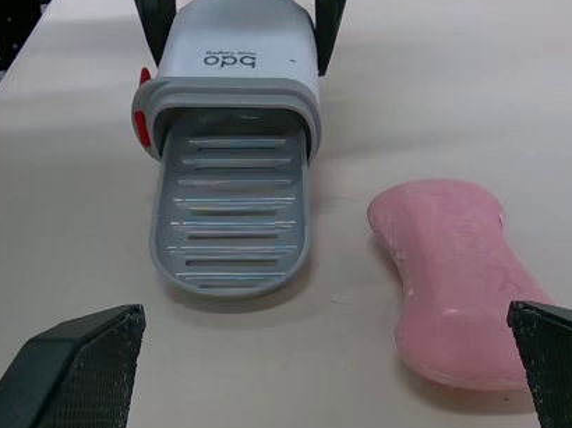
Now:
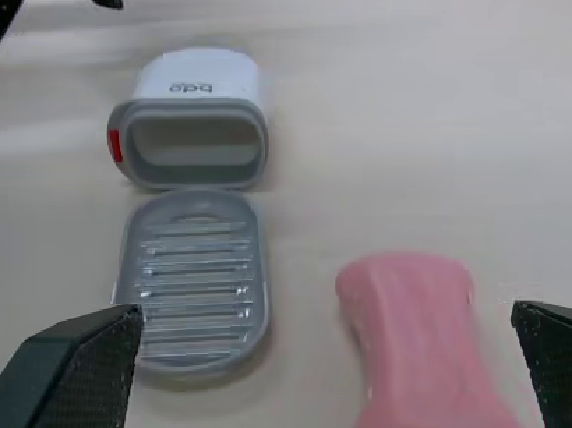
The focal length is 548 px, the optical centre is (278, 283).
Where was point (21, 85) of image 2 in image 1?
[43, 75]
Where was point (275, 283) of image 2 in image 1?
[307, 217]
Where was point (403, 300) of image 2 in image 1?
[438, 218]
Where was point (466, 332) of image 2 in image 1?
[503, 243]
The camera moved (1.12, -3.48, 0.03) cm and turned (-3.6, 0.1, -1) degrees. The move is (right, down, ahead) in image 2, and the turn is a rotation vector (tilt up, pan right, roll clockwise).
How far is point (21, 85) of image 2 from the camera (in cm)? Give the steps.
In image 1: (43, 75)
Lens distortion: small
Corrected for the turn = (43, 75) rotated by (3.6, -0.1, 1) degrees = (40, 30)
Disparity in y = 30 - 85 = -55 px
Pixels from centre = 30 - 283 = -253 px
Depth = (focal length * move down - pixels from centre * move ahead) / disparity = (548 * (-3.48) - (-253) * 0.03) / (-55) = (-1907.04 - (-7.59)) / (-55) = -1899.45 / (-55) = 34.5 cm
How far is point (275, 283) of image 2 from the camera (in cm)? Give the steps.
In image 1: (307, 217)
Lens distortion: small
Corrected for the turn = (307, 217) rotated by (3.6, -0.1, 1) degrees = (308, 182)
Disparity in y = 182 - 283 = -101 px
Pixels from centre = 182 - 283 = -101 px
Depth = (focal length * move down - pixels from centre * move ahead) / disparity = (548 * (-3.48) - (-101) * 0.03) / (-101) = (-1907.04 - (-3.03)) / (-101) = -1904.01 / (-101) = 18.9 cm
